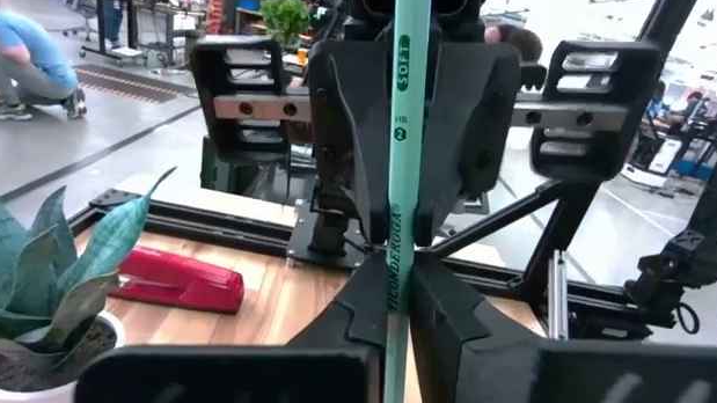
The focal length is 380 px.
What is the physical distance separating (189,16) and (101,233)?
5.501 metres

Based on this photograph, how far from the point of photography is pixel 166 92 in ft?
15.342

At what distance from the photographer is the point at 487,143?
0.147m

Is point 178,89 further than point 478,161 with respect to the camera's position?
Yes

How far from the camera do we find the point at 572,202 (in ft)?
1.872

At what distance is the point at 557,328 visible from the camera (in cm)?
57.3

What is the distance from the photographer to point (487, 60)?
0.463 feet

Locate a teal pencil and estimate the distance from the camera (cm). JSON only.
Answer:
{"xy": [401, 134], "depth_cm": 8.8}

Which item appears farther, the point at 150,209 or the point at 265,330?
the point at 150,209

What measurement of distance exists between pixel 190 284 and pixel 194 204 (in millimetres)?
250

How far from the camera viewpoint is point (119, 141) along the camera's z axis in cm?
302.7

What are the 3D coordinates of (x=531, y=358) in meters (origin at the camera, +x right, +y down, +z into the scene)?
(0.017, 0.016, 0.037)

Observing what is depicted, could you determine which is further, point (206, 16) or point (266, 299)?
point (206, 16)

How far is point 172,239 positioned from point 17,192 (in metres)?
2.207

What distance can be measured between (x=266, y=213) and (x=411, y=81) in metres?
0.659

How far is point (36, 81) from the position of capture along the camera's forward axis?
2924mm

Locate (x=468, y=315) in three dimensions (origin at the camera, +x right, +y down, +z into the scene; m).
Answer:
(0.020, 0.021, 0.068)

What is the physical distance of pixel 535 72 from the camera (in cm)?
16.7
